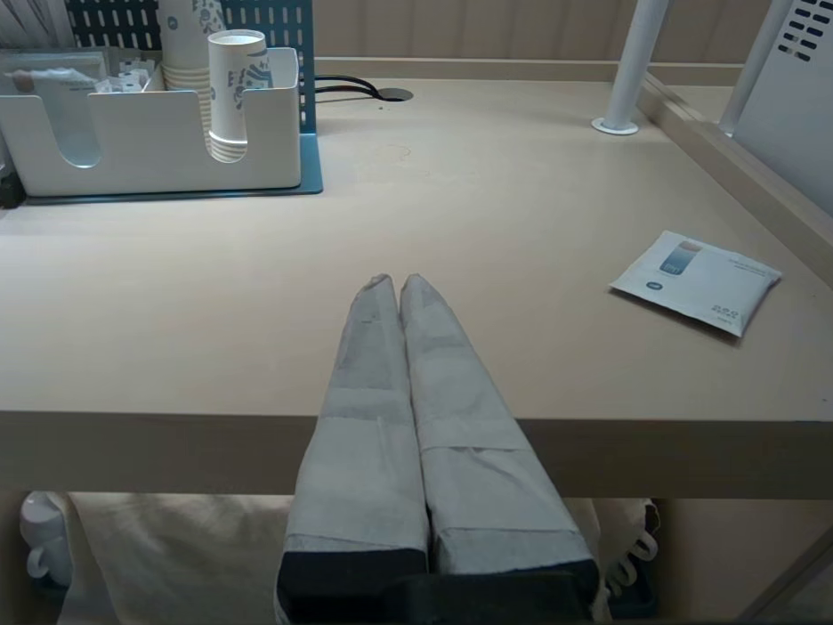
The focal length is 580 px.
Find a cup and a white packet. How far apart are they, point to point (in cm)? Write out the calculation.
Cup: pixel (238, 52), depth ≈ 52.3 cm
White packet: pixel (692, 277), depth ≈ 48.2 cm
Offset in the image plane ≈ 44.1 cm
Depth offset = 52.3 - 48.2 = 4.1 cm
Straight-line distance = sqrt(offset in the image plane^2 + depth offset^2) = sqrt(44.1^2 + 4.1^2) = 44.3 cm
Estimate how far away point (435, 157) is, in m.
0.676
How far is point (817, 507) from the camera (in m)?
0.489
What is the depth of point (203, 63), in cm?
57.8
